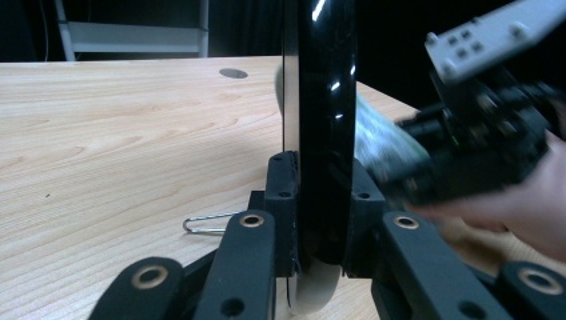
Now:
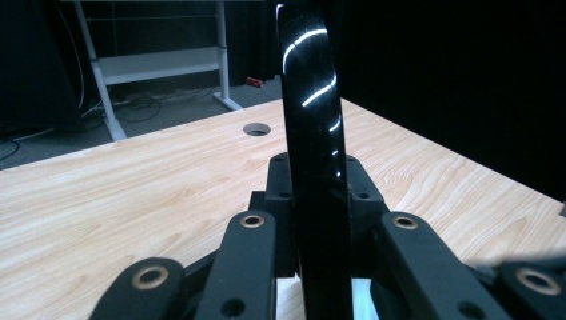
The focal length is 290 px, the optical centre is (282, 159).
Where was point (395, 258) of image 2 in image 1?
on the gripper
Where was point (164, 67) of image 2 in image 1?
[141, 42]
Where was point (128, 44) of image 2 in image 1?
[103, 13]
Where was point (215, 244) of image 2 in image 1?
[179, 149]
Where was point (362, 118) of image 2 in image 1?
hidden
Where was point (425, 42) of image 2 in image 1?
[404, 20]
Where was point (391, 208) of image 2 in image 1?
hidden
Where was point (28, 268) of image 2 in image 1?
out of view
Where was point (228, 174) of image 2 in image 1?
[200, 100]
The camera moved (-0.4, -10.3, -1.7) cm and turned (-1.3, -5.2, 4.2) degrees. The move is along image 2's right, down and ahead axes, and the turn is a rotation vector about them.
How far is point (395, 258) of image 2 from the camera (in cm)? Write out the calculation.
Same point in image 1: it moves with the camera, so can't triangulate
Depth by eye: about 6.3 cm
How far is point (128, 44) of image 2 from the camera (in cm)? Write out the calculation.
Same point in image 1: (103, 13)
Lens distortion: small
With the camera's turn undone = (103, 13) rotated by (1.3, 5.2, -4.2) degrees = (126, 24)
Parallax in y = 24 - 44 = -20 px
Pixels from centre = 24 - 159 = -135 px
Depth = (focal length * move down - pixels from centre * move ahead) / parallax = (290 * (-10.3) - (-135) * (-1.7)) / (-20) = (-2987 - 229.5) / (-20) = -3216.5 / (-20) = 160.8 cm
